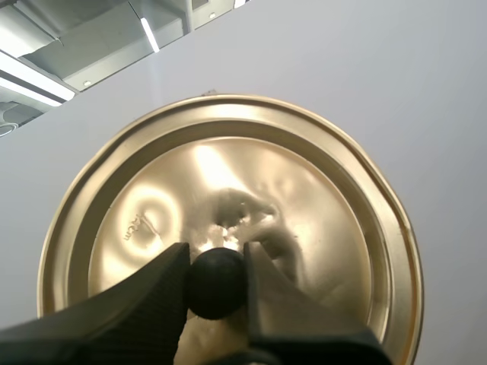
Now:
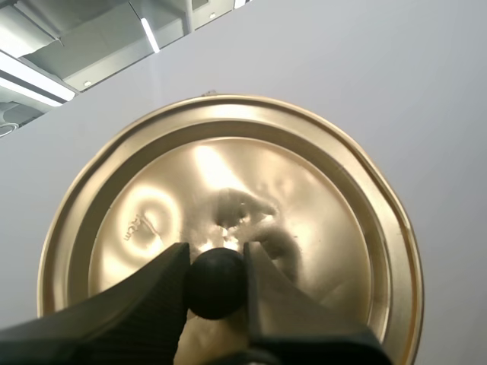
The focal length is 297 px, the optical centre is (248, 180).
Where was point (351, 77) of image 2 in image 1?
[352, 77]
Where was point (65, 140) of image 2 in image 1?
[65, 139]
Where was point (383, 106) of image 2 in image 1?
[383, 106]
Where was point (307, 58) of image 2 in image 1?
[307, 57]
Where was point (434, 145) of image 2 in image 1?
[434, 144]
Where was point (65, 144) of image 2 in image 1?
[64, 143]
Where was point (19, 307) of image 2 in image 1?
[18, 307]
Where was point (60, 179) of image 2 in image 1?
[59, 178]
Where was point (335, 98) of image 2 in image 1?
[336, 97]
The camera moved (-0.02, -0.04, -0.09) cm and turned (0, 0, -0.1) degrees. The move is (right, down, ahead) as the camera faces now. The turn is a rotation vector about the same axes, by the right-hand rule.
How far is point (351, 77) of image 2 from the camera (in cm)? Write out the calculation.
In image 1: (352, 77)
Lens distortion: small
Corrected for the turn = (352, 77) rotated by (0, 0, 0.1) degrees = (352, 77)
Parallax in x = 352 - 351 = 1 px, too small to triangulate
Depth by eye: about 35.7 cm
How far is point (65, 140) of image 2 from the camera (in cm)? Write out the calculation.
In image 1: (65, 139)
Lens distortion: small
Corrected for the turn = (65, 139) rotated by (0, 0, 0.1) degrees = (65, 139)
Parallax in y = 139 - 140 = -1 px, too small to triangulate
Depth by eye: about 33.6 cm
